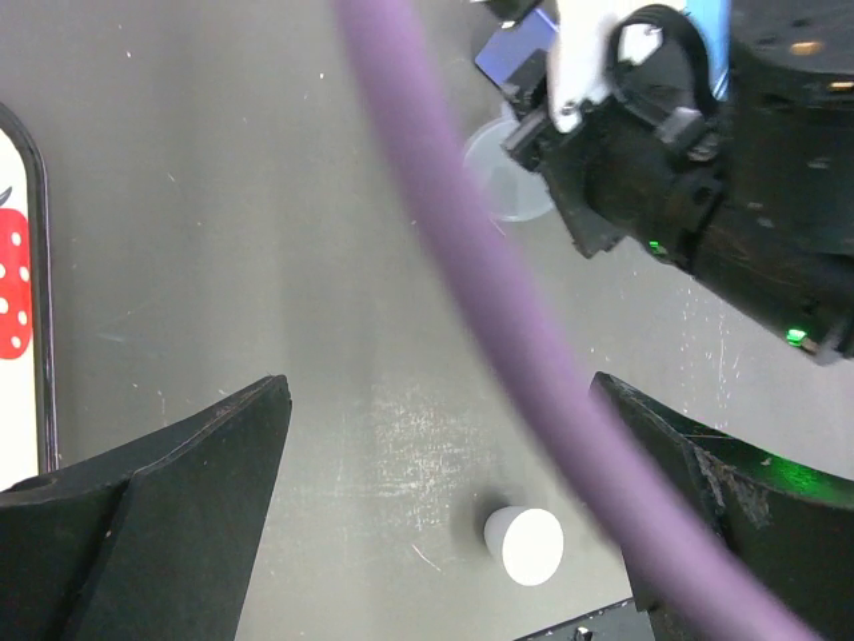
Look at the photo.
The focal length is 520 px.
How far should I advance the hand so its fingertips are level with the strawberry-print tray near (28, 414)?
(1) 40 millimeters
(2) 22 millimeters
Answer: (1)
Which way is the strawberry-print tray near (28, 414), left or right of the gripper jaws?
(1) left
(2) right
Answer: (1)
